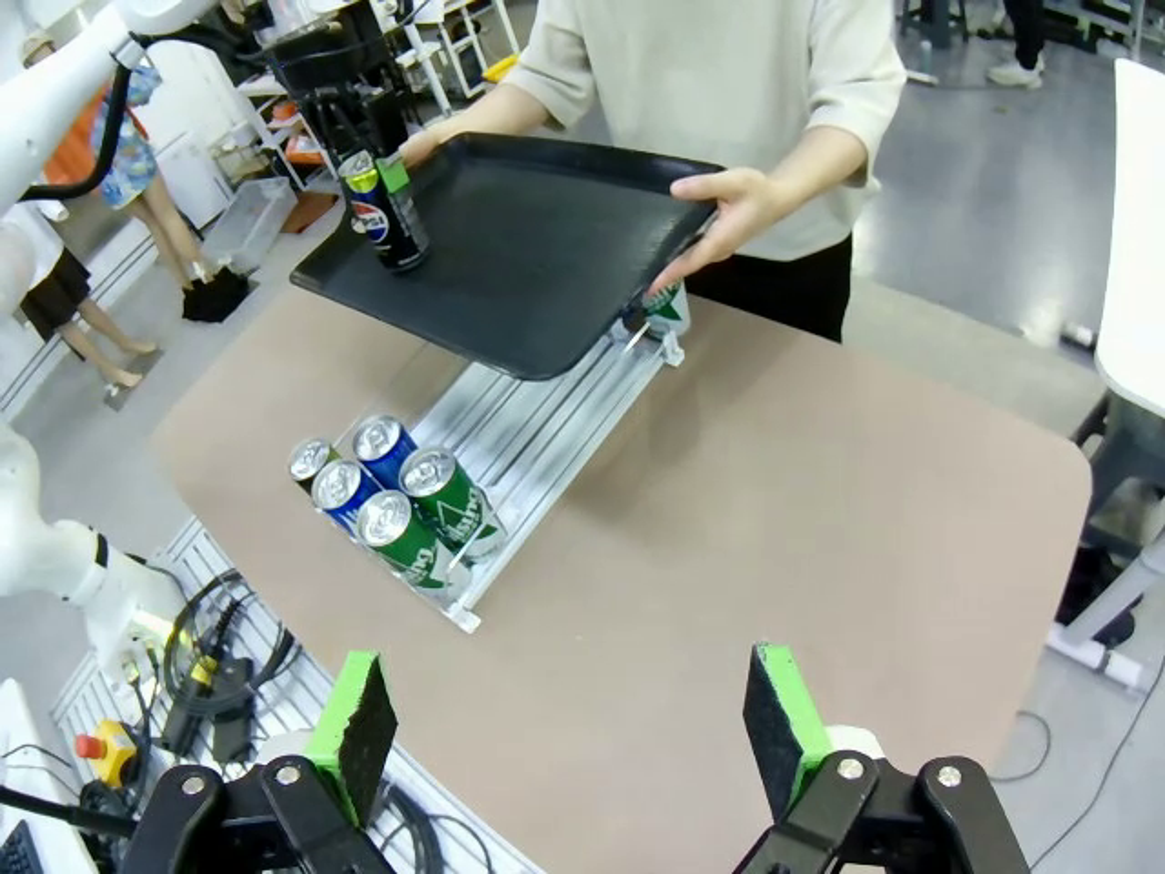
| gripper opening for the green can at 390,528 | 4.5 cm |
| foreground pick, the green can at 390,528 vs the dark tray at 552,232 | the green can |
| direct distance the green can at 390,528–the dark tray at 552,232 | 31.0 cm |
